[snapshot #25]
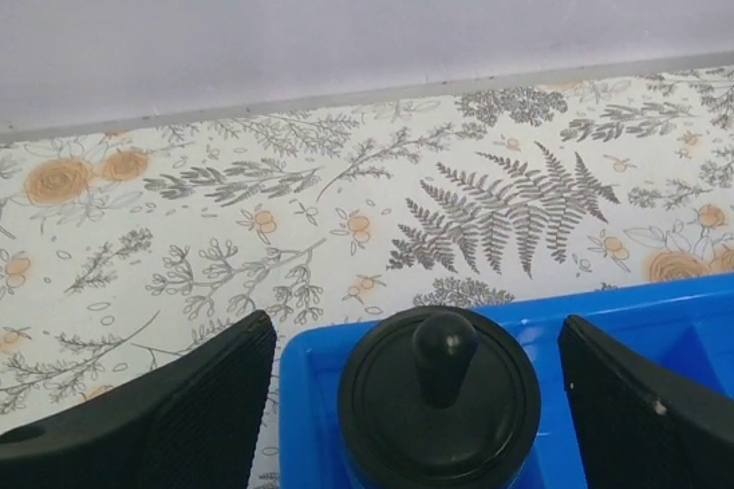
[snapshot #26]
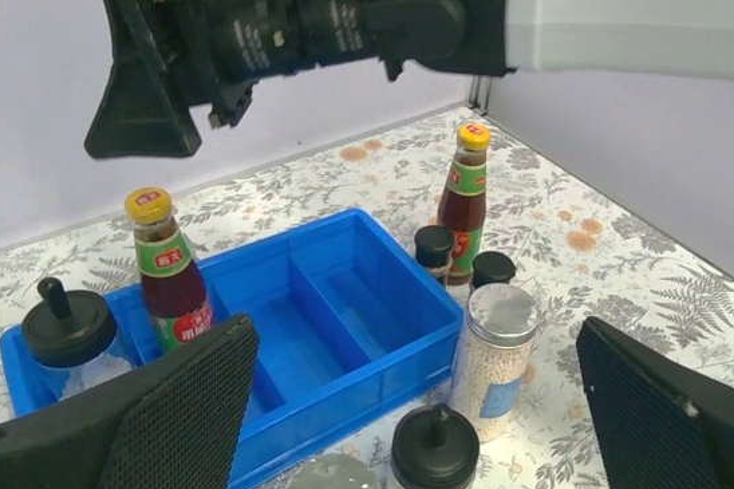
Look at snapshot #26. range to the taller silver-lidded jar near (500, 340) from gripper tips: 0.295 metres
